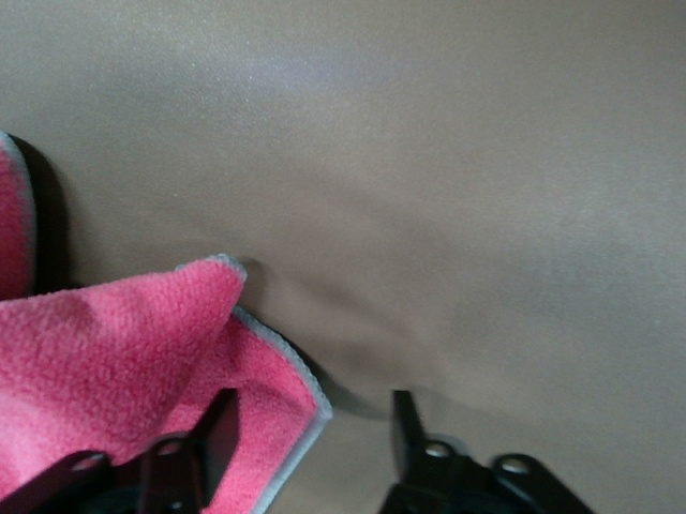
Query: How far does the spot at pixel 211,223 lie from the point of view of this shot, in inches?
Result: Looks like 6.0 inches.
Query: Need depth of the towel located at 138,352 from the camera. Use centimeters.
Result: Depth: 12.4 centimeters.
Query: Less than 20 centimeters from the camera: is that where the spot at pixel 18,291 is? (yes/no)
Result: yes
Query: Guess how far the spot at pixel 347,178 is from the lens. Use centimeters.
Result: About 14.7 centimeters from the camera.
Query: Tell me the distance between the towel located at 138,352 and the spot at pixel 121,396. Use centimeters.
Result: I get 1.3 centimeters.
